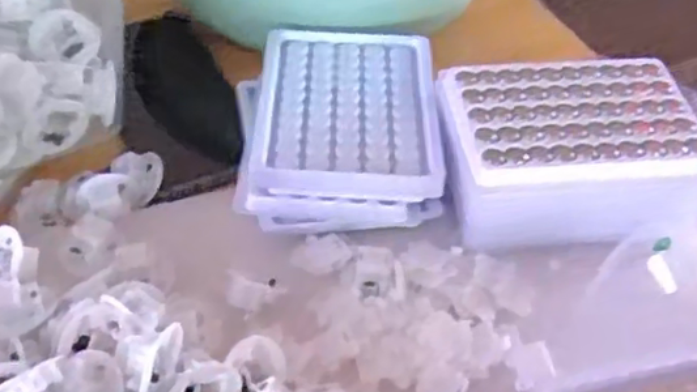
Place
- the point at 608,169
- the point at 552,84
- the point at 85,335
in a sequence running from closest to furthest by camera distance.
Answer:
1. the point at 85,335
2. the point at 608,169
3. the point at 552,84

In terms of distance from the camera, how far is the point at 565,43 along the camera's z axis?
60.9 cm

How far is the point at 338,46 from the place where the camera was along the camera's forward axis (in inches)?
18.58

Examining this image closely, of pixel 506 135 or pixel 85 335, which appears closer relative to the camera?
pixel 85 335

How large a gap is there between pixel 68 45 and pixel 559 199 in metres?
0.256

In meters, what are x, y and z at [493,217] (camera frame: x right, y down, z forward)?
(0.071, 0.011, 0.378)

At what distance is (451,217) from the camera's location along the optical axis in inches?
16.31

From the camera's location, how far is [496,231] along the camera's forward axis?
1.252ft

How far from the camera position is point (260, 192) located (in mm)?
396

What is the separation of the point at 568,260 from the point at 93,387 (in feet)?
0.754

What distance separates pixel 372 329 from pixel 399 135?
0.357 feet

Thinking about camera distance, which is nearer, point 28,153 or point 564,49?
point 28,153

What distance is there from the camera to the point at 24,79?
1.162ft

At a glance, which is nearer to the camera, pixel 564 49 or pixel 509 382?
pixel 509 382

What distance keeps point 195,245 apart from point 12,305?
0.316ft

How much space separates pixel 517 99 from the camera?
40.7 cm

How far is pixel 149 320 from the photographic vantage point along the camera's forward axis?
1.071 feet

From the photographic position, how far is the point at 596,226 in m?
0.379

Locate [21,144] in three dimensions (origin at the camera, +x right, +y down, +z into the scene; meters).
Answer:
(-0.158, -0.025, 0.372)

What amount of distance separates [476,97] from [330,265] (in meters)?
0.117

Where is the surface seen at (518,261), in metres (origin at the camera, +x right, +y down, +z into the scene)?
(0.086, 0.033, 0.391)

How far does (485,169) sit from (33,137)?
0.718 ft

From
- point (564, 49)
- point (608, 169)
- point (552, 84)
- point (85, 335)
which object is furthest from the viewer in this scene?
point (564, 49)
